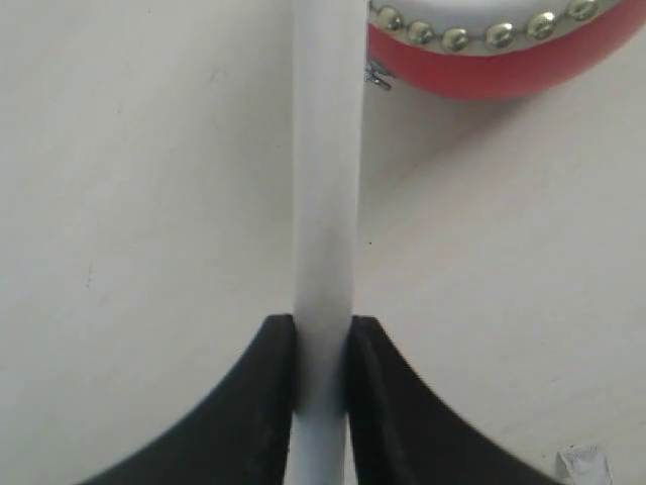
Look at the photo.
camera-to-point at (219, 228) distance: 31.1 cm
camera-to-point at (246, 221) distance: 30.4 cm
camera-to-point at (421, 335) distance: 27.2 cm
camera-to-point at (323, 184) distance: 9.4 cm
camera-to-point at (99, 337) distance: 35.2 cm
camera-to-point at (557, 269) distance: 24.6 cm
